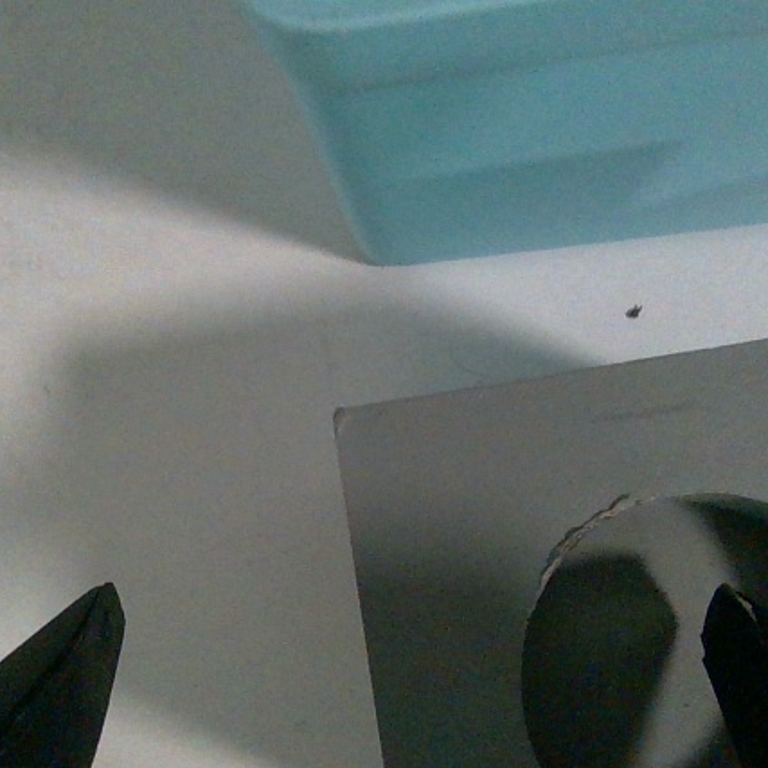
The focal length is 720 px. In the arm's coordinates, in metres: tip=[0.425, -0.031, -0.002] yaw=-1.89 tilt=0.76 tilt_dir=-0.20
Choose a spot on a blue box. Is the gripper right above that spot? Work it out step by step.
Blue box: pixel (486, 126)
Where the gripper would land: (395, 593)
Gap right in the picture: about 0.015 m
Gap up in the picture: about 0.073 m
Picture right, in the arm's axes = (cos(yaw), sin(yaw)) = (cos(-1.89), sin(-1.89)) = (-0.314, -0.949)
Picture up, in the arm's axes = (-sin(yaw), cos(yaw)) = (0.949, -0.314)
Move = gap right * picture right + gap up * picture up = 0.015 * (-0.314, -0.949) + 0.073 * (0.949, -0.314) = (0.065, -0.037) m
New position = tip + move = (0.425, -0.031) + (0.065, -0.037) = (0.490, -0.068) m
Distance to move = sqrt(0.065^2 + (-0.037)^2) = 0.075 m
Lined up (within 0.02 m)? 0.075 >= 0.02, so no
